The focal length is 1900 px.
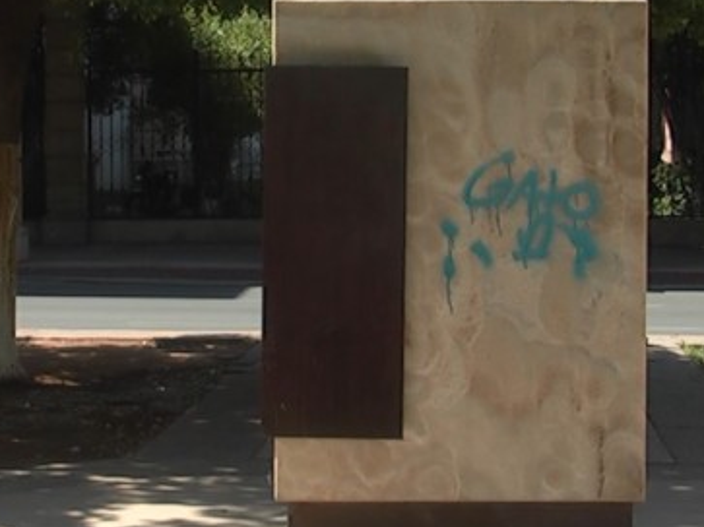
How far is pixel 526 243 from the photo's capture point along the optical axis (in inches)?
294

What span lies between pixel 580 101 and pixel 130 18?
2378cm

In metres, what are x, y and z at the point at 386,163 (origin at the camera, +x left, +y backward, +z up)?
(-0.14, -7.44, 0.39)

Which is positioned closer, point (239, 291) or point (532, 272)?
point (532, 272)

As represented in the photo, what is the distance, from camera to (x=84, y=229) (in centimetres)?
3075

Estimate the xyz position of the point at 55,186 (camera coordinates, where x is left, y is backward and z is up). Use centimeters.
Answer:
(477, -3076, 123)

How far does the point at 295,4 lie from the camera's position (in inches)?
293

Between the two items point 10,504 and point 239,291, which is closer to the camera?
point 10,504

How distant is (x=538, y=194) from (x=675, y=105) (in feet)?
79.8

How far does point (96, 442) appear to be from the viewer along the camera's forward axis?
38.0 feet

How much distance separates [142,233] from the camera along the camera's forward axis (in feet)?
102

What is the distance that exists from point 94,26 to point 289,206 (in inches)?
953

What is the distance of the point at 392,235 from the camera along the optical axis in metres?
7.47

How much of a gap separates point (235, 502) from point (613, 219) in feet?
9.97

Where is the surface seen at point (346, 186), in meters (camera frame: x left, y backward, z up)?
(0.02, -7.47, 0.30)

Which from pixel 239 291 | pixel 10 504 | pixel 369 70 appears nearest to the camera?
pixel 369 70

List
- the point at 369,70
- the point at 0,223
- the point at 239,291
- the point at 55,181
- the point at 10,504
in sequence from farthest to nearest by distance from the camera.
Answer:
the point at 55,181 > the point at 239,291 > the point at 0,223 > the point at 10,504 > the point at 369,70

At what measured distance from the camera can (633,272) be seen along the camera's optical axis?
7450mm

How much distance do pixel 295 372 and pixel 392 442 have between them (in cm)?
47

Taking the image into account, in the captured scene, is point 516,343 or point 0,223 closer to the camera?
point 516,343

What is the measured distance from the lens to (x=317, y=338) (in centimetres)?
750

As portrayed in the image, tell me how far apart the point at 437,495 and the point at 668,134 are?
2557 cm

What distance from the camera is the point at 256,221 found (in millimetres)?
31049
